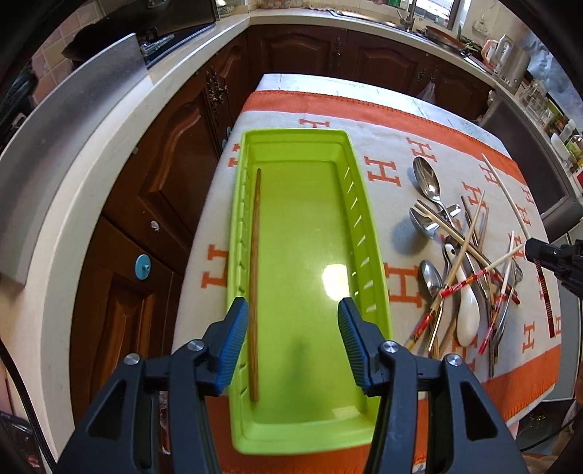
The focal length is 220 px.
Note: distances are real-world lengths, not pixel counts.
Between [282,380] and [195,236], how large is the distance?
16.4cm

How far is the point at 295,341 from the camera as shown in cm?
18.1

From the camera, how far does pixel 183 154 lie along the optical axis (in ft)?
1.194

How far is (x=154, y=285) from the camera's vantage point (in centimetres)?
30.7

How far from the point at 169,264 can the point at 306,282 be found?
0.903 feet

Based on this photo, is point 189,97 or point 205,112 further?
point 205,112

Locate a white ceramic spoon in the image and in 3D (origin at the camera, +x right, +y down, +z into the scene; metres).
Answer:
[466,310], at (0.186, 0.067, 0.174)

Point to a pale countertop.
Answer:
(91,153)

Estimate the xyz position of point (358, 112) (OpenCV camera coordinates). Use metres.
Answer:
(0.116, -0.228, 0.318)

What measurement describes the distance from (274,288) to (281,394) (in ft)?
0.316

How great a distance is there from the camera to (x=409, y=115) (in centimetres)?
33.0

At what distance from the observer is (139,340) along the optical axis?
263mm

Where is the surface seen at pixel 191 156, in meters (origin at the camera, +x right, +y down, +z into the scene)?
(-0.202, -0.184, 0.399)

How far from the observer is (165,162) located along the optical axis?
0.315 meters

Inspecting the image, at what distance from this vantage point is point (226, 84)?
48.9 centimetres

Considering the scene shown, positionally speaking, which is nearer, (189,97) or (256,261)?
(256,261)

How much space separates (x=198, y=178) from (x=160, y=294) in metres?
0.262

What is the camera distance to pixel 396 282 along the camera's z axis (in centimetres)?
20.5

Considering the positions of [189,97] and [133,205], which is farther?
[189,97]

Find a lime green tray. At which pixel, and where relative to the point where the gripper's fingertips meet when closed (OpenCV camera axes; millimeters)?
(368, 255), offset (67, -27, 52)
